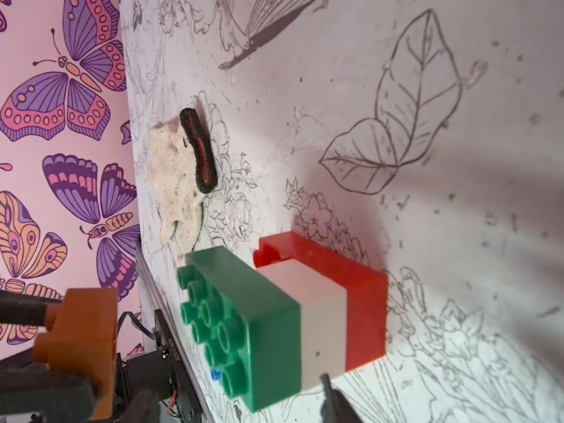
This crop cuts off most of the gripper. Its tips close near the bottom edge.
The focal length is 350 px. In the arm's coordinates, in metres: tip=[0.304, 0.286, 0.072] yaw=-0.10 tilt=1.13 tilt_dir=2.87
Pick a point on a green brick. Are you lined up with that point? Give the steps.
Green brick: at (240, 315)
Going straight down, the gripper lands at: (410, 343)
Error right in the image: about -0.018 m
Error up in the image: about 0.015 m
Image right, in the arm's axes = (cos(yaw), sin(yaw)) = (cos(-0.10), sin(-0.10)) = (0.995, -0.100)
Image up, in the arm's axes = (-sin(yaw), cos(yaw)) = (0.100, 0.995)
Move = error right * image right + error up * image up = -0.018 * (0.995, -0.100) + 0.015 * (0.100, 0.995) = (-0.016, 0.017) m
Target = tip + move = (0.304, 0.286) + (-0.016, 0.017) = (0.288, 0.303) m
Distance to move = sqrt((-0.016)^2 + 0.017^2) = 0.023 m
Lined up (within 0.02 m)? 0.023 >= 0.02, so no
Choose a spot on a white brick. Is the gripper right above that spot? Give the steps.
White brick: at (320, 295)
Going straight down, the gripper lands at: (410, 343)
Error right in the image: about -0.014 m
Error up in the image: about 0.017 m
Image right, in the arm's axes = (cos(yaw), sin(yaw)) = (cos(-0.10), sin(-0.10)) = (0.995, -0.100)
Image up, in the arm's axes = (-sin(yaw), cos(yaw)) = (0.100, 0.995)
Move = error right * image right + error up * image up = -0.014 * (0.995, -0.100) + 0.017 * (0.100, 0.995) = (-0.012, 0.018) m
Target = tip + move = (0.304, 0.286) + (-0.012, 0.018) = (0.292, 0.304) m
Distance to move = sqrt((-0.012)^2 + 0.018^2) = 0.022 m
Lined up (within 0.02 m)? 0.022 >= 0.02, so no
